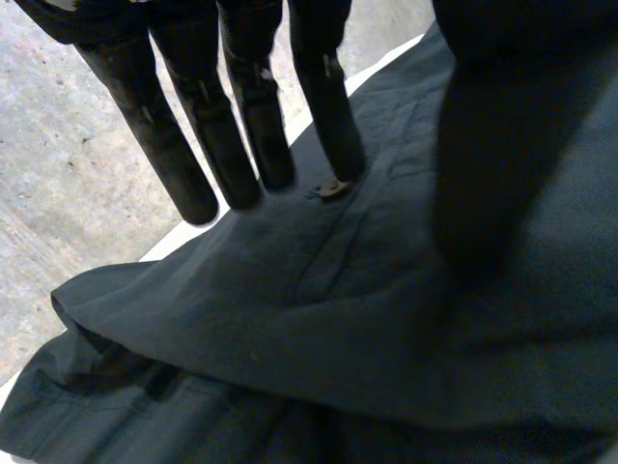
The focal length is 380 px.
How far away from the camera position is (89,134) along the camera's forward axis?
0.511 m

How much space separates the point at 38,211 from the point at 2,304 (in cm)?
11.5

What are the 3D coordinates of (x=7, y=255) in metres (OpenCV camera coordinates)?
(-0.348, 0.023, 0.432)

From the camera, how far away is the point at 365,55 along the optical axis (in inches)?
40.95

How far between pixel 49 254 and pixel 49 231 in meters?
0.029

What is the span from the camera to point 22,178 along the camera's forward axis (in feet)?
1.484

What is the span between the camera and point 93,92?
52.2cm

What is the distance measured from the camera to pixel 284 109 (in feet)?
2.593

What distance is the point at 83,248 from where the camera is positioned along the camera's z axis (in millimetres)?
488

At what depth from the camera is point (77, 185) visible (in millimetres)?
494

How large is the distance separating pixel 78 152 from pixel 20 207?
0.100 meters

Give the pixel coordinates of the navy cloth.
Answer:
(291, 329)

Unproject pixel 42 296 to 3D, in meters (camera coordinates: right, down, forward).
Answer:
(-0.320, 0.073, 0.451)

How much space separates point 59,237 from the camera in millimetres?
471
